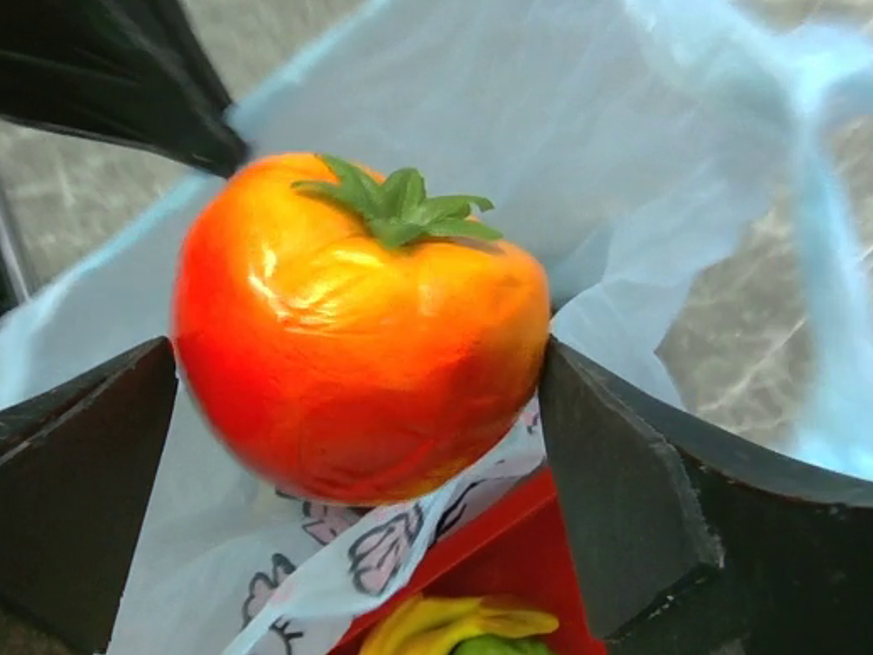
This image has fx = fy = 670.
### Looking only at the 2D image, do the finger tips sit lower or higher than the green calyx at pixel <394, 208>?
Lower.

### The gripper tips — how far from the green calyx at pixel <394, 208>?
38 millimeters.

